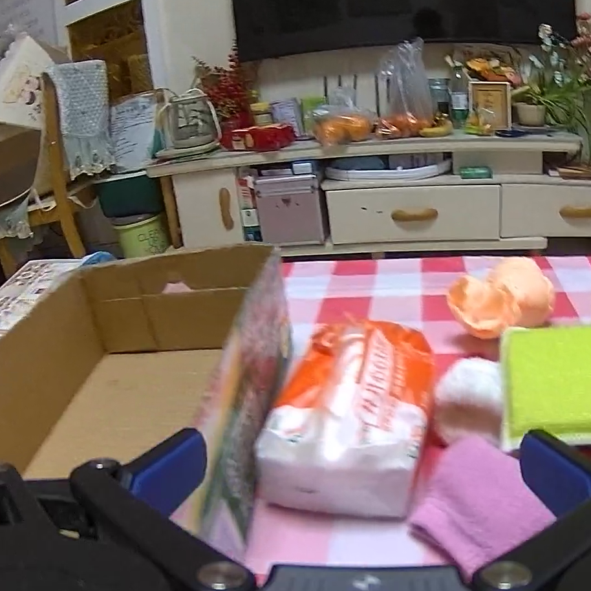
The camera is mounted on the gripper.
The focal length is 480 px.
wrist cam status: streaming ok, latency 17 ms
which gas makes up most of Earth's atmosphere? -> nitrogen
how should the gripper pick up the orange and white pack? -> gently by its sides, without tearing the wrapper
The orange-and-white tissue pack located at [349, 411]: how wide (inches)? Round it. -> 4 inches.
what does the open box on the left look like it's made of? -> cardboard
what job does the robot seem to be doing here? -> probably packing tabletop items into a box
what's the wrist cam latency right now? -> 17 ms
